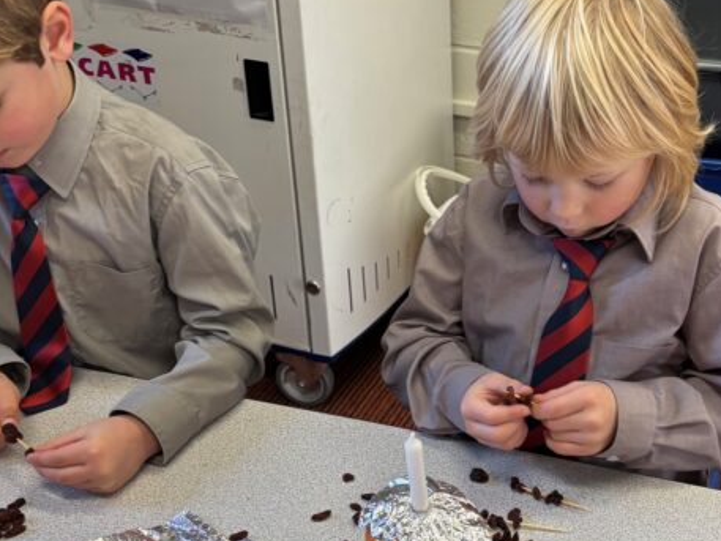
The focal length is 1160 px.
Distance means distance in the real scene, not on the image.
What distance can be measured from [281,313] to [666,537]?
57.3 inches

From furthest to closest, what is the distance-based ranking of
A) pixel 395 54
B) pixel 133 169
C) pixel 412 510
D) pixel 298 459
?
pixel 395 54, pixel 133 169, pixel 298 459, pixel 412 510

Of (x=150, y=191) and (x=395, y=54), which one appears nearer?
(x=150, y=191)

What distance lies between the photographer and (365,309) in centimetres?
242

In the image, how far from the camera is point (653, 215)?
1.17m

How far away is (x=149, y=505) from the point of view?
1.07 m

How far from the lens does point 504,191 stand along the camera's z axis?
1257 mm

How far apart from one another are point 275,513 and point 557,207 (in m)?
0.40

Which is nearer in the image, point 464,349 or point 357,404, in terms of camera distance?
point 464,349

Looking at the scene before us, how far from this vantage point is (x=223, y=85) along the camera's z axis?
214 cm

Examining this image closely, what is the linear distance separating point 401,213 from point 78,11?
28.8 inches

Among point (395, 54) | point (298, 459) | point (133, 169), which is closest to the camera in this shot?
point (298, 459)

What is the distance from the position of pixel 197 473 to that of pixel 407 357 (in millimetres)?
280

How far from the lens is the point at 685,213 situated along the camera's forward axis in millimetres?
1177

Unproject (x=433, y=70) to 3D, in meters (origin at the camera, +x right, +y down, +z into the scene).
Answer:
(0.16, -0.43, 2.54)

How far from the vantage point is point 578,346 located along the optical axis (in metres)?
1.21

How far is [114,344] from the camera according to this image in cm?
143

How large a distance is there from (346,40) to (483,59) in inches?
39.3

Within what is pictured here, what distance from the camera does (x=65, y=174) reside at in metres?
1.31

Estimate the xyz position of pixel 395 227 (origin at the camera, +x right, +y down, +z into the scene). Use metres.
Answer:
(0.08, -0.09, 2.46)

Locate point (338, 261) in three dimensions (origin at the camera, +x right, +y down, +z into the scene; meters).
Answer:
(-0.04, -0.02, 2.28)

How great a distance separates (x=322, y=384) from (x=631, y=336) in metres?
1.28

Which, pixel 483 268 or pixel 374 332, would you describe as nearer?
pixel 483 268
